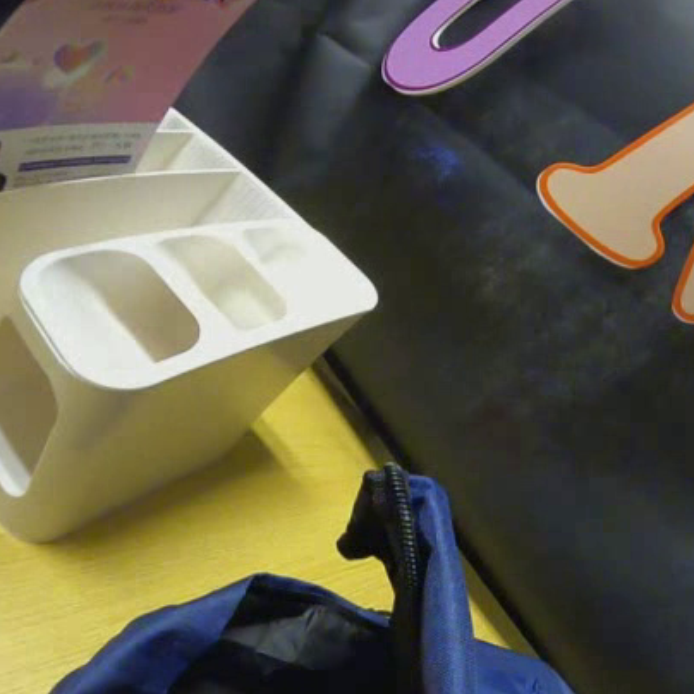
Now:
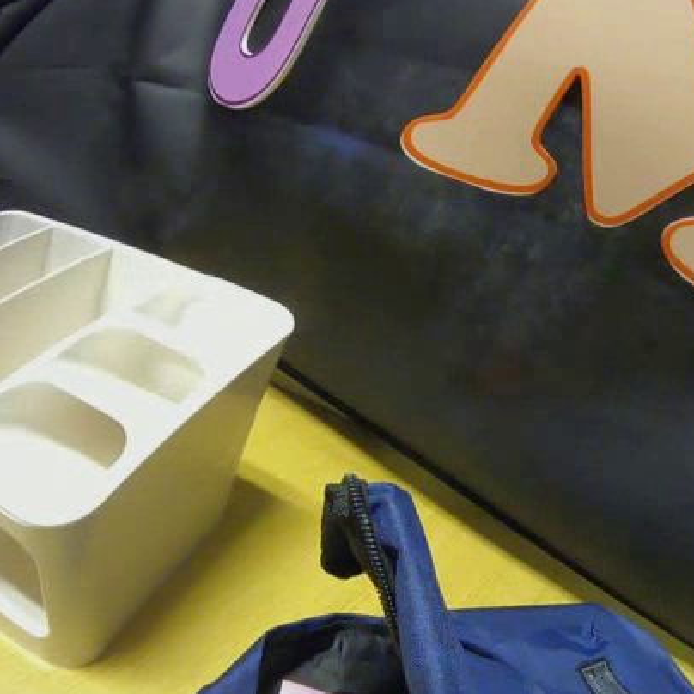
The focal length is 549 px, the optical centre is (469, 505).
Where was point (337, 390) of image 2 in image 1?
[365, 385]
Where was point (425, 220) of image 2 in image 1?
[523, 257]
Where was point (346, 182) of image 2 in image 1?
[468, 197]
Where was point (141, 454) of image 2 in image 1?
[196, 361]
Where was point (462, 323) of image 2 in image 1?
[515, 363]
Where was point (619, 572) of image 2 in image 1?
[558, 640]
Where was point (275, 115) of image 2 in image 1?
[432, 113]
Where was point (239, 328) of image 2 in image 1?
[324, 288]
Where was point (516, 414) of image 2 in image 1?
[526, 462]
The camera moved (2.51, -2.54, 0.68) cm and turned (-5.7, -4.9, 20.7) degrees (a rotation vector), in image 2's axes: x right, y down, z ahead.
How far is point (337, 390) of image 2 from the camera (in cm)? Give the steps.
Match in image 1: (365, 385)
Lens distortion: too large to triangulate
Depth: about 56.6 cm
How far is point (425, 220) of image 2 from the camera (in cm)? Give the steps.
Match in image 1: (523, 257)
Lens distortion: too large to triangulate
Depth: about 40.9 cm
